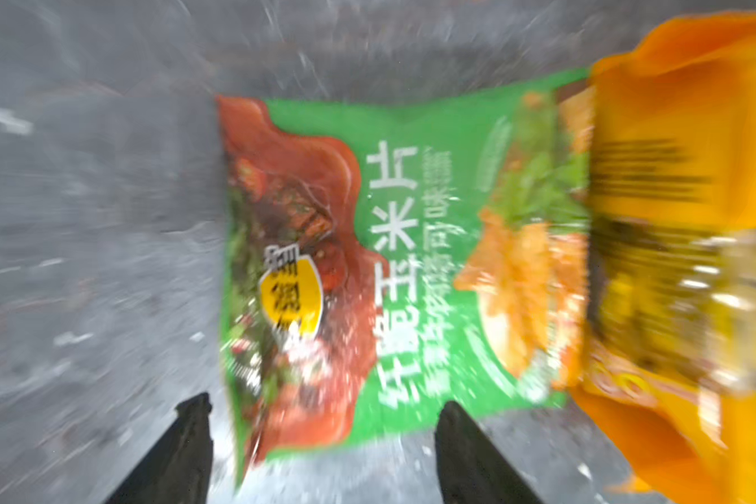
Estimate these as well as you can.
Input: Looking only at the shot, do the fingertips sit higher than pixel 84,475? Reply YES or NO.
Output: YES.
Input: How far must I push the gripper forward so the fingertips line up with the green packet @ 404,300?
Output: Roughly 40 millimeters.
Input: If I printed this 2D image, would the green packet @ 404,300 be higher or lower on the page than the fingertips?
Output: Higher.
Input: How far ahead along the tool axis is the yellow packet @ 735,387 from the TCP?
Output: Roughly 15 millimeters.
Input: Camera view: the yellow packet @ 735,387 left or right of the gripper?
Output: Right.
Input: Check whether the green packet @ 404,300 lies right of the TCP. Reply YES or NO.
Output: YES.
